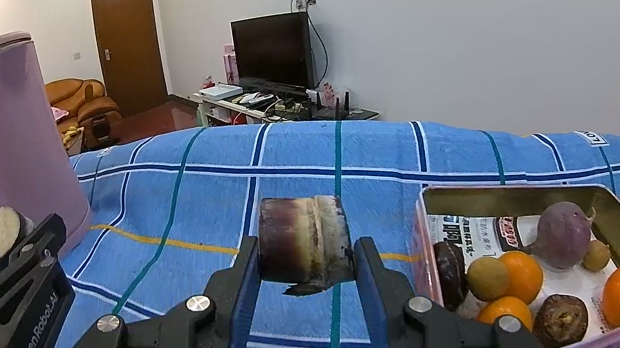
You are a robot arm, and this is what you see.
I'm curious how wide the purple-skinned chunk at (302, 247) is. Give it in centimeters. Reply in plain English.
Answer: A gripper closing on the purple-skinned chunk at (302, 247) needs an opening of about 3.3 cm.
Tell me the distance between the camera and the blue checked cloth at (202, 212). Give it in centimeters. Reply in plain English.
Answer: From the viewpoint of this photo, the blue checked cloth at (202, 212) is 27.6 cm away.
How far does the camera sit from the purple-skinned chunk at (302, 247)? Give it in centimeters. Reply in plain English.
Answer: From the viewpoint of this photo, the purple-skinned chunk at (302, 247) is 10.7 cm away.
